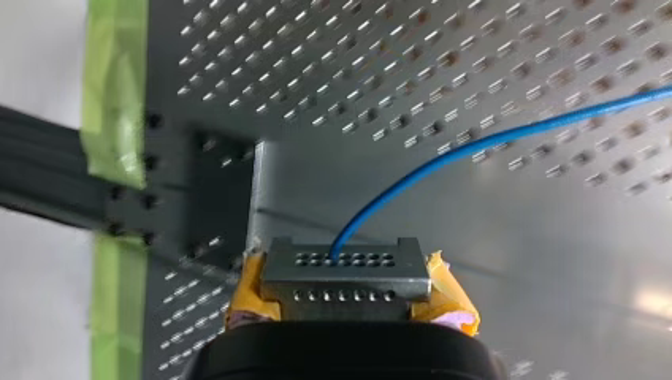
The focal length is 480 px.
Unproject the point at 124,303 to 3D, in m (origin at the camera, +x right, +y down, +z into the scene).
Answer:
(-0.170, 0.080, 0.382)

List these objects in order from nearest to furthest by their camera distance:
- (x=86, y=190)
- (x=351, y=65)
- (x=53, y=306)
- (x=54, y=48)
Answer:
(x=351, y=65) < (x=54, y=48) < (x=86, y=190) < (x=53, y=306)

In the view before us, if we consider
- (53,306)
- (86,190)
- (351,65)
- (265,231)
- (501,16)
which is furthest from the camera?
(53,306)

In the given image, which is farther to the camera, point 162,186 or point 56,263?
point 56,263

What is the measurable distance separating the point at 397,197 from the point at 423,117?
5.1 cm

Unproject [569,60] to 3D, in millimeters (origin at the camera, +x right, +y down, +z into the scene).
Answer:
(121, -75, 251)

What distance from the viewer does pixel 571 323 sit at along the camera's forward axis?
0.914 ft

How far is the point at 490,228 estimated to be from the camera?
0.923 ft

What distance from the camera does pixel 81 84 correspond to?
1.136 ft

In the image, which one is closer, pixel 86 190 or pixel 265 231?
pixel 265 231

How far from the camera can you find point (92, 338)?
40.2cm

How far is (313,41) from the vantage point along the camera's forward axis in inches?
11.43

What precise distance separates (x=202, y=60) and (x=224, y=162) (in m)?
0.068

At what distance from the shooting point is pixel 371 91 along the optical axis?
0.286 meters

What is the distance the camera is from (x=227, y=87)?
1.031ft

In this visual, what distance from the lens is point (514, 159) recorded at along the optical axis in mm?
269

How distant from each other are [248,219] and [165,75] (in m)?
0.113

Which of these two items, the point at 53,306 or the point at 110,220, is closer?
the point at 110,220

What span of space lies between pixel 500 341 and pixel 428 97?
0.155m

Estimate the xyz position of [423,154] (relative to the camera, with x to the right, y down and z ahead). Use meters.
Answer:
(0.051, -0.029, 0.284)

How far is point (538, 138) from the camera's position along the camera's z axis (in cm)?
26.3

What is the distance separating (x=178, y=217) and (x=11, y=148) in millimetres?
171

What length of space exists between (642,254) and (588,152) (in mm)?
63
